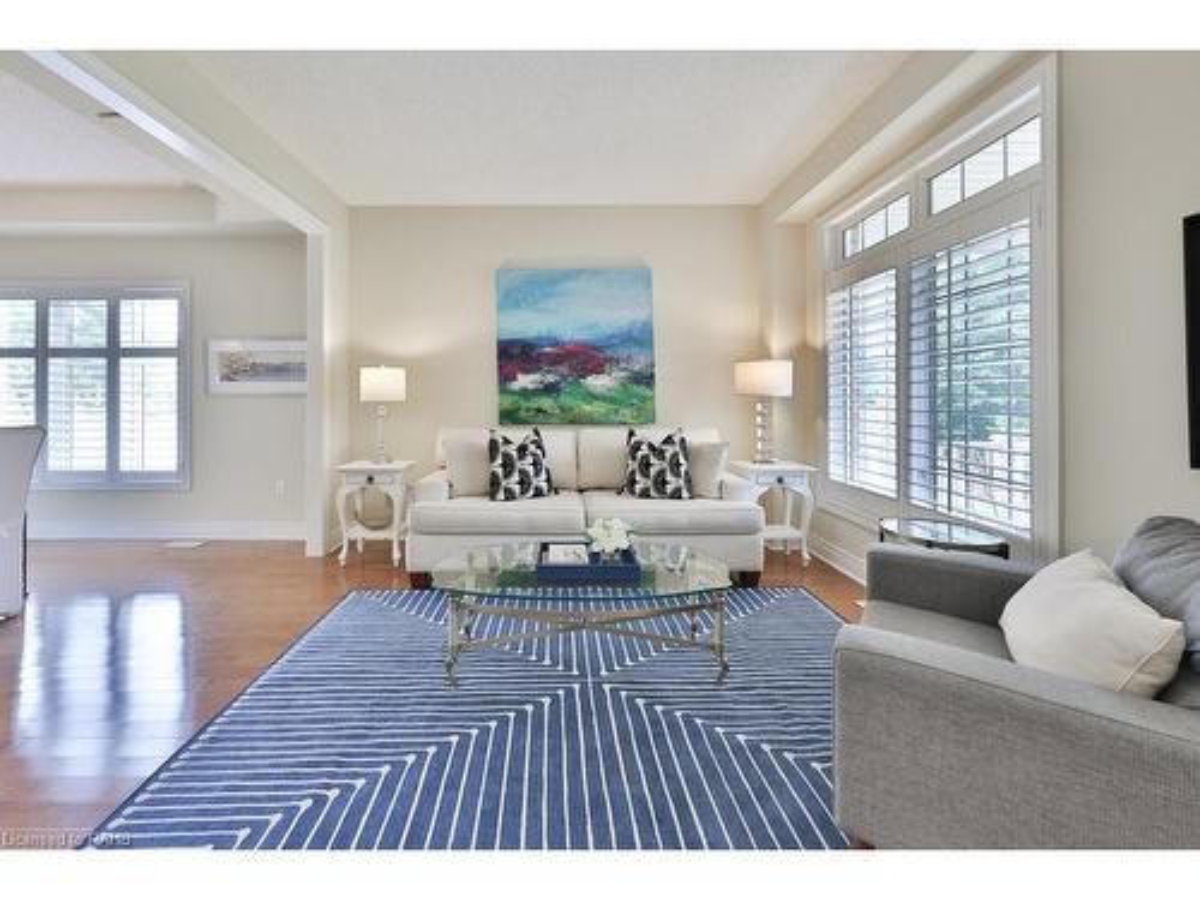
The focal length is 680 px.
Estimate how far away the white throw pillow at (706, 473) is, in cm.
433.6
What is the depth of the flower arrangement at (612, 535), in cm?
295.7
